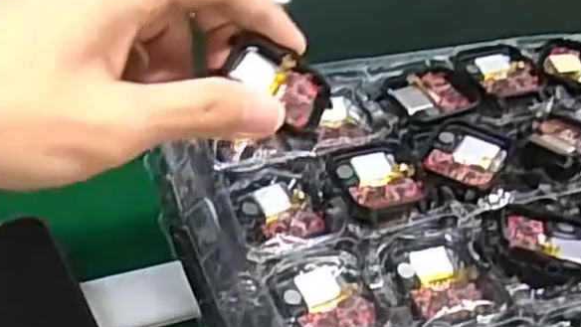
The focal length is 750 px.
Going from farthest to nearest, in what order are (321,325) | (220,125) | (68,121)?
(321,325) > (220,125) > (68,121)

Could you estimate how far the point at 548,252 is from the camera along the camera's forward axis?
31.3 cm

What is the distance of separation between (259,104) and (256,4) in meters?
0.044

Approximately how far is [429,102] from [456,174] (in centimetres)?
4.8

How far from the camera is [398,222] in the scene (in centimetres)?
33.0

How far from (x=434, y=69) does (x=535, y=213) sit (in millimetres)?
103

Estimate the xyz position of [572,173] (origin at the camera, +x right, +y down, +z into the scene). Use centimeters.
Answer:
(13.3, 0.5, 36.5)

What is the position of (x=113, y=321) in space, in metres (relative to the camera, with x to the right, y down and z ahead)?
(-0.095, 0.085, 0.389)

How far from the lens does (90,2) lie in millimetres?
232

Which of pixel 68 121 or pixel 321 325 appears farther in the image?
pixel 321 325

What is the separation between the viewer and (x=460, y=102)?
385 mm

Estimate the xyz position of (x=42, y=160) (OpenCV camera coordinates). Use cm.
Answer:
(-7.8, -0.1, 23.1)

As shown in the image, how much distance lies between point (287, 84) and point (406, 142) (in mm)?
89

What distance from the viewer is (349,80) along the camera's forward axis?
0.402 metres

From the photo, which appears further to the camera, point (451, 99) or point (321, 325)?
point (451, 99)

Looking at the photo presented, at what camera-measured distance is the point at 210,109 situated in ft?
0.860

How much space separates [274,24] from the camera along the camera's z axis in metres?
0.300

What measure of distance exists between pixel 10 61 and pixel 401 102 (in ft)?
0.703

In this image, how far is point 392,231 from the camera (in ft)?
1.067

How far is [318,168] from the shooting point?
34.7 centimetres

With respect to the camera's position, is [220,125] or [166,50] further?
[166,50]

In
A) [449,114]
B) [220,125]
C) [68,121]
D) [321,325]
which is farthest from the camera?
[449,114]

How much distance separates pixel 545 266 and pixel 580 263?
1.5 cm
